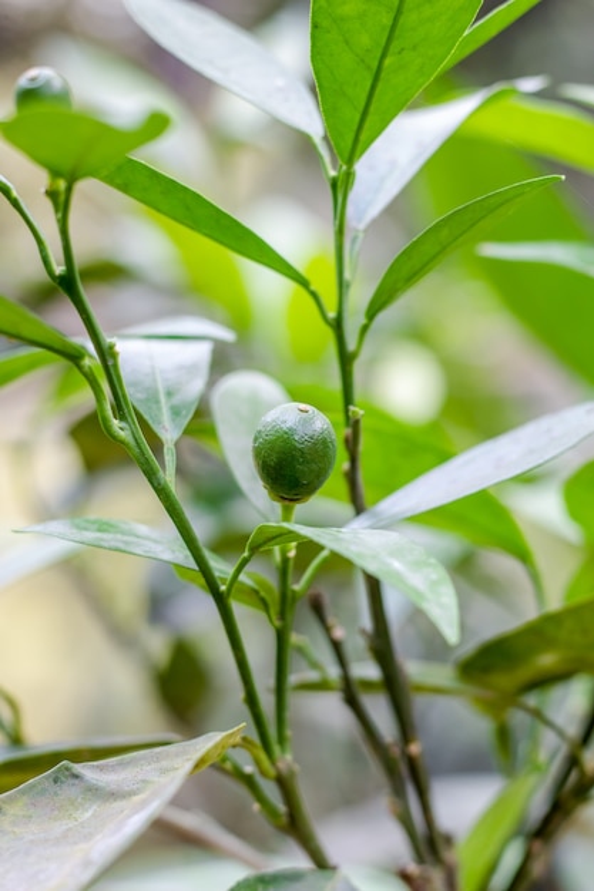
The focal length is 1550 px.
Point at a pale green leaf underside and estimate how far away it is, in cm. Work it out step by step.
Location: (194, 214)
Edges: (113, 167), (306, 282)
Apparent size = sqrt((306 - 113)**2 + (282 - 167)**2) = 225 px
Physical size ~ 4.7 cm
Depth = focal length * physical size / apparent size = 1550 * 4.7 / 225 = 32.4 cm
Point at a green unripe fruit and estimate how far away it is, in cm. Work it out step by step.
Location: (294, 451)
Edges: (289, 503), (299, 403)
Apparent size = sqrt((299 - 289)**2 + (503 - 403)**2) = 100 px
Physical size ~ 1.9 cm
Depth = focal length * physical size / apparent size = 1550 * 1.9 / 100 = 29.4 cm
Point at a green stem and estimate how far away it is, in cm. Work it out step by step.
Location: (284, 635)
Edges: (284, 755), (287, 504)
Apparent size = sqrt((287 - 284)**2 + (755 - 504)**2) = 251 px
Physical size ~ 5.3 cm
Depth = focal length * physical size / apparent size = 1550 * 5.3 / 251 = 32.7 cm
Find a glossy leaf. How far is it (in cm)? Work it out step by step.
Location: (141, 548)
Edges: (22, 531), (258, 588)
Apparent size = sqrt((258 - 22)**2 + (588 - 531)**2) = 243 px
Physical size ~ 4.8 cm
Depth = focal length * physical size / apparent size = 1550 * 4.8 / 243 = 30.6 cm
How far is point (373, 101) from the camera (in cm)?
31.7
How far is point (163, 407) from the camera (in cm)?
34.3
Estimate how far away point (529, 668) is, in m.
0.39
